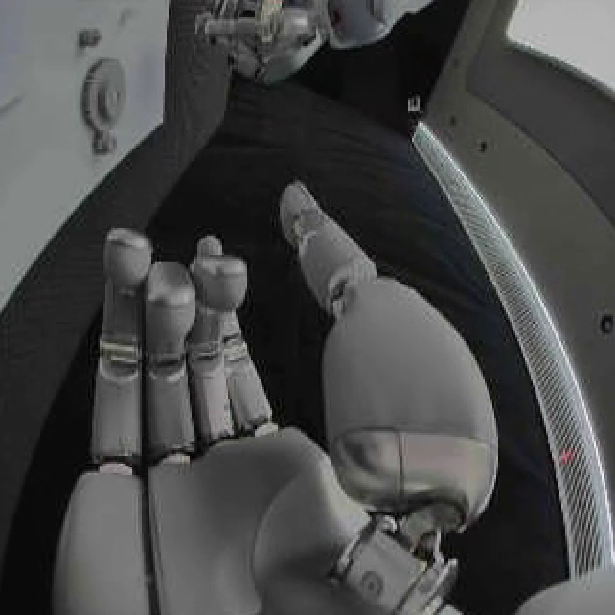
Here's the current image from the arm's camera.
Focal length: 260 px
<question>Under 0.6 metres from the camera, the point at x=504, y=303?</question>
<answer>no</answer>
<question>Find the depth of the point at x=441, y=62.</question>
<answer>~219.0 centimetres</answer>
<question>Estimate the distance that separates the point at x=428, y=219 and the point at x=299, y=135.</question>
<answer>~109.6 centimetres</answer>
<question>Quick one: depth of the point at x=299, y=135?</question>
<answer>~181.3 centimetres</answer>
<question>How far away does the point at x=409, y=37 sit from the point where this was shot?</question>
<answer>~208.8 centimetres</answer>
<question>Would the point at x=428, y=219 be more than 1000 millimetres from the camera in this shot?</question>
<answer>yes</answer>
